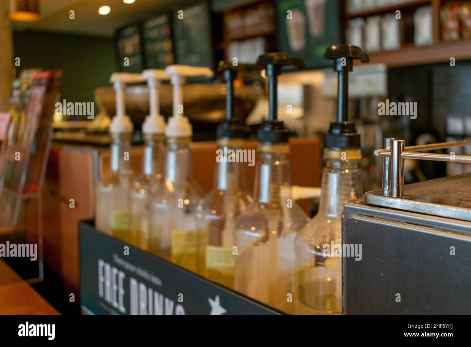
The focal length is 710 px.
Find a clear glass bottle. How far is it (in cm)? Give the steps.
Pixel: (269, 232)
Endpoints: (263, 301), (275, 145)
Apparent size = sqrt((275 - 263)**2 + (301 - 145)**2) = 156 px
Physical size ~ 22.7 cm
Depth = focal length * physical size / apparent size = 710 * 22.7 / 156 = 103.3 cm
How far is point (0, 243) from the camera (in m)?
1.610
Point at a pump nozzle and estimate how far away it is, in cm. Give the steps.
Pixel: (343, 68)
Endpoints: (341, 147), (345, 44)
Apparent size = sqrt((345 - 341)**2 + (147 - 44)**2) = 103 px
Physical size ~ 13.2 cm
Depth = focal length * physical size / apparent size = 710 * 13.2 / 103 = 91.0 cm
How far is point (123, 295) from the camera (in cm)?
121.5
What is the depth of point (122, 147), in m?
1.360
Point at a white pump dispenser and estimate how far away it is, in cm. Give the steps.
Pixel: (178, 187)
Endpoints: (176, 263), (180, 65)
Apparent size = sqrt((180 - 176)**2 + (263 - 65)**2) = 198 px
Physical size ~ 33.8 cm
Depth = focal length * physical size / apparent size = 710 * 33.8 / 198 = 121.2 cm
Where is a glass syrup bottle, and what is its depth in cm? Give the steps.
Pixel: (334, 194)
Endpoints: (313, 313), (353, 47)
Apparent size = sqrt((353 - 313)**2 + (313 - 47)**2) = 269 px
Physical size ~ 35.4 cm
Depth = focal length * physical size / apparent size = 710 * 35.4 / 269 = 93.4 cm
